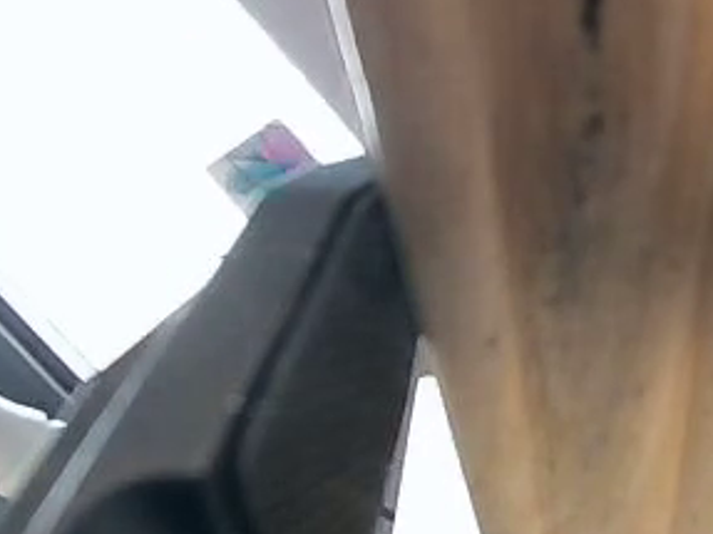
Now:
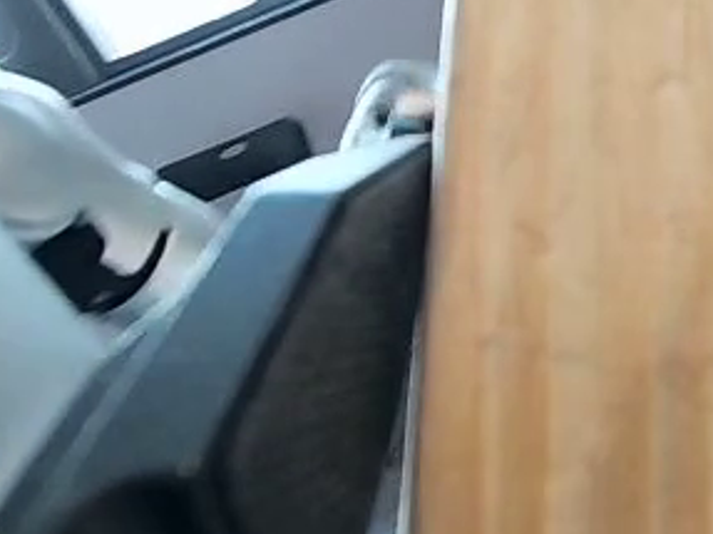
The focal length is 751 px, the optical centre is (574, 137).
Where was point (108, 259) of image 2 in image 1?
out of view
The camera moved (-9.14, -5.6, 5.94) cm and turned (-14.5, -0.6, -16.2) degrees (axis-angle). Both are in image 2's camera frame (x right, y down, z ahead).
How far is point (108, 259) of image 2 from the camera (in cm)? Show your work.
In image 1: out of view, so can't triangulate
Estimated depth ≈ 31.0 cm
